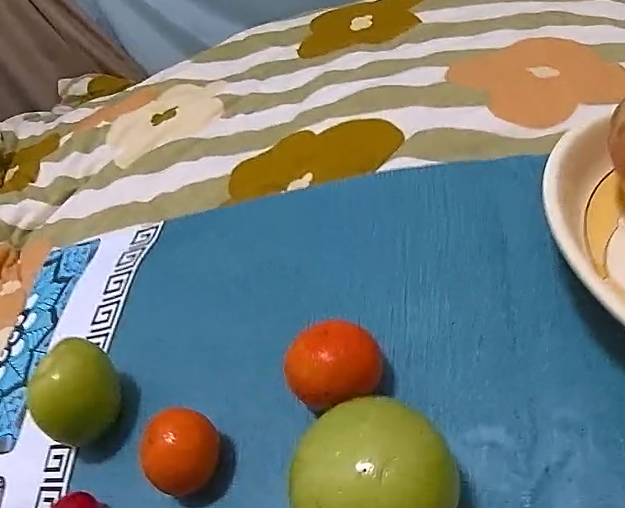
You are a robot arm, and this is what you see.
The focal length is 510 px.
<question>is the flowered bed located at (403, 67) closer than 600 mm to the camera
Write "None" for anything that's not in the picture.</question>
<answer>No.</answer>
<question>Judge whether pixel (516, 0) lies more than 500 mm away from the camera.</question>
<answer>Yes.</answer>
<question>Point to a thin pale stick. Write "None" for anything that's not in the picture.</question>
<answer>None</answer>
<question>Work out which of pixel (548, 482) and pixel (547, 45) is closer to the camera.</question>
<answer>Pixel (548, 482).</answer>
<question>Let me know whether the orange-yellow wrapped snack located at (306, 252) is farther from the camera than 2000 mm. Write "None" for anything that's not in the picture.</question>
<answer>None</answer>
